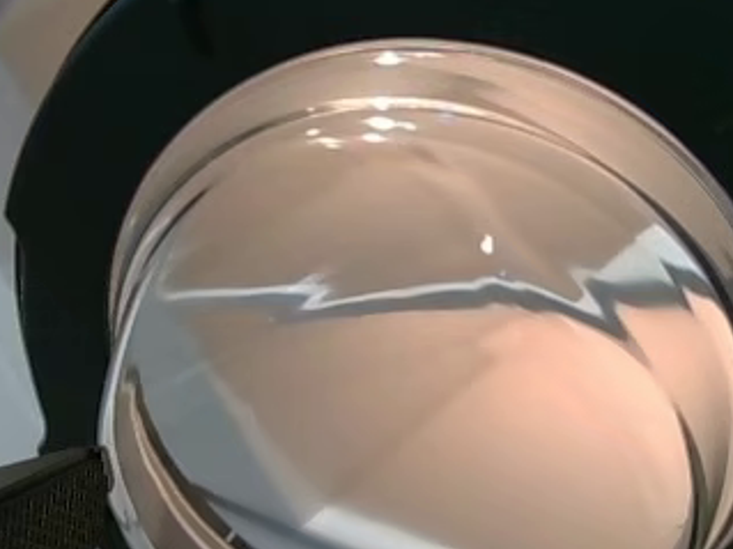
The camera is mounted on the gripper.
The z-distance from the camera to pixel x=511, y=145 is 31.3 cm.
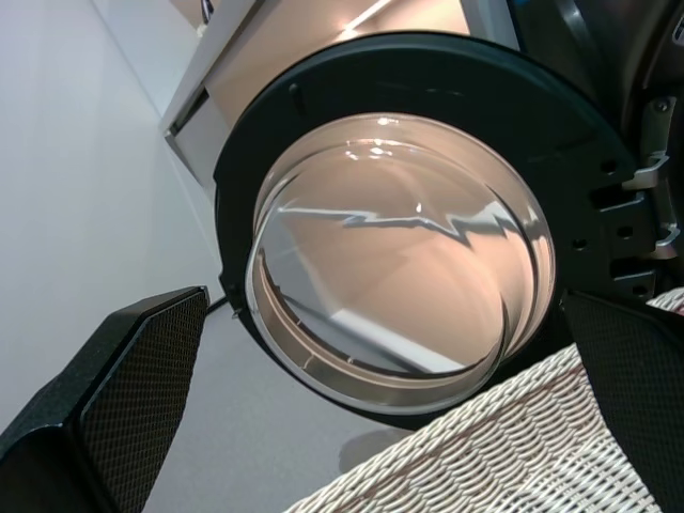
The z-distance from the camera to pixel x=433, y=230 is 34.3 cm.
